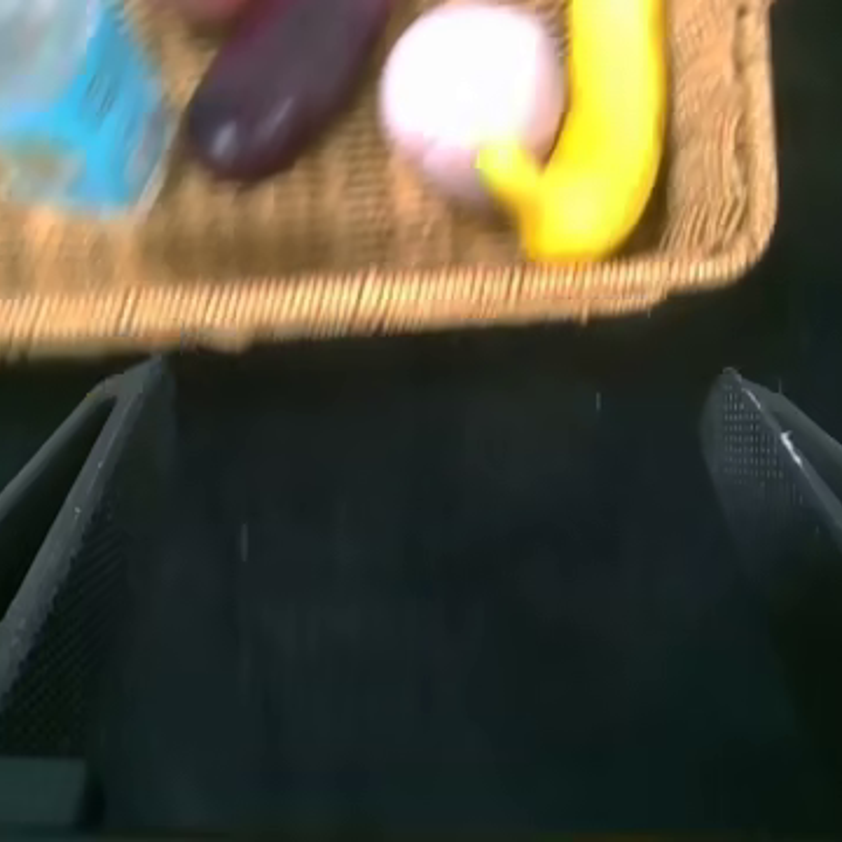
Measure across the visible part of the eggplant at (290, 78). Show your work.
True size: about 4.8 cm
Endpoints: (228, 40), (341, 111)
Size in pixels = sqrt((341 - 228)^2 + (111 - 40)^2) = 133 px
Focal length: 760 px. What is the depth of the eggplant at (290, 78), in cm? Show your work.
Depth = focal length * true size / size in pixels = 760 * 4.8 / 133 = 27.4 cm
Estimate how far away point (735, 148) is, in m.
0.26
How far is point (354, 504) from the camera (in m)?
0.30
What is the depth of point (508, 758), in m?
0.30
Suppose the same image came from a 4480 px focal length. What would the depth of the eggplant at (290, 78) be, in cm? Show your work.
Depth = focal length * true size / size in pixels = 4480 * 4.8 / 133 = 161.7 cm
